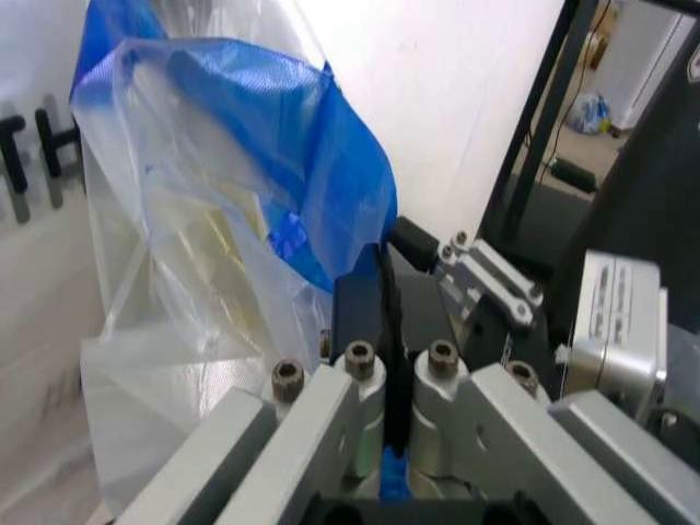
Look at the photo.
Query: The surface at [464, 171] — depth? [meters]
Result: It's about 0.533m away.
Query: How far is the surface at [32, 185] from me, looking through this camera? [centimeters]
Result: Roughly 18.4cm.
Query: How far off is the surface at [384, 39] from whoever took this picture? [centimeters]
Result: The camera is 34.2cm from the surface at [384, 39].
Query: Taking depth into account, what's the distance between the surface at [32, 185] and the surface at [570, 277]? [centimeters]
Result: Close to 76.2cm.
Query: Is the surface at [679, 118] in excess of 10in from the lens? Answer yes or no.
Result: Yes.
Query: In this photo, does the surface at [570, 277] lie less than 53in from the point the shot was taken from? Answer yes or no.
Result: Yes.
